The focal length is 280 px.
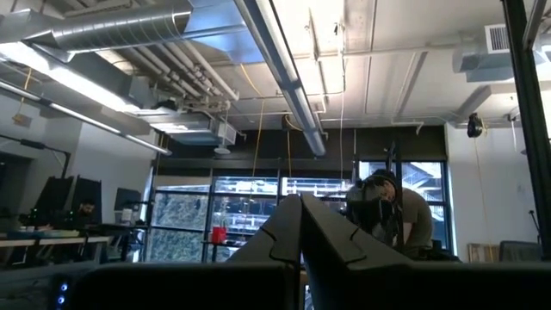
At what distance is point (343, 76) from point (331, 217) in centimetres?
362.3

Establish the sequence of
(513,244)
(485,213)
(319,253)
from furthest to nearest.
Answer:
(485,213) → (513,244) → (319,253)

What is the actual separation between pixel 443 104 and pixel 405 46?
151.3 cm

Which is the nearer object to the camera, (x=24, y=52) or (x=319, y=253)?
(x=319, y=253)

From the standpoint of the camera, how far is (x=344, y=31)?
9.412ft

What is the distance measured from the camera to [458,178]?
4066 mm

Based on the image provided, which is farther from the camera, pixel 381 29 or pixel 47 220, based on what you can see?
pixel 47 220

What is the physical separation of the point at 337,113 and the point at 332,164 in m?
0.919

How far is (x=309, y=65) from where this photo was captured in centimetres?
334.7

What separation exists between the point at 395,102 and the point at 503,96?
1329 millimetres

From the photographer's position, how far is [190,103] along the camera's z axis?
4.349m

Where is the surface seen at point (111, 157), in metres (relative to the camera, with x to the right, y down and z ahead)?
(-2.882, -0.011, 4.816)

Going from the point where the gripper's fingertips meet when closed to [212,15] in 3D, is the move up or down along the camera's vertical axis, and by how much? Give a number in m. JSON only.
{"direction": "up", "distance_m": 1.134}

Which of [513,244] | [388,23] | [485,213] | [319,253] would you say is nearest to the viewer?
[319,253]

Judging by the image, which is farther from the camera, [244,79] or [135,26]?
[244,79]

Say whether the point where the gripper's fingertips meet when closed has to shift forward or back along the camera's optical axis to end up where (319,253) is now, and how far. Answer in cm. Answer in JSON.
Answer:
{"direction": "back", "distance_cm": 3.3}

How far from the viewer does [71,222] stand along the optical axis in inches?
133.97

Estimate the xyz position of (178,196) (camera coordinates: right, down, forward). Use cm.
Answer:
(-188.6, 74.4, 532.2)

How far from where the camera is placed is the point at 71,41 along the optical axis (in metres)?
2.512

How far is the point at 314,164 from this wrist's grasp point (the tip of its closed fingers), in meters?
4.850

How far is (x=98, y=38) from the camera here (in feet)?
7.948

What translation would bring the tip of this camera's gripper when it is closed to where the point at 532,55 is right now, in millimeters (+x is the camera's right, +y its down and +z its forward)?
(624, -273, 578)

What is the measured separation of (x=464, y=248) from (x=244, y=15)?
154.74 inches

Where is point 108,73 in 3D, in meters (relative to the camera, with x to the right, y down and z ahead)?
(-2.046, -1.016, 3.343)

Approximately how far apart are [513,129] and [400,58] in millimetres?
2374

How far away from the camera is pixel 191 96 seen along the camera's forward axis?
4.209 m

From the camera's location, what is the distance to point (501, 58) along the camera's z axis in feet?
8.747
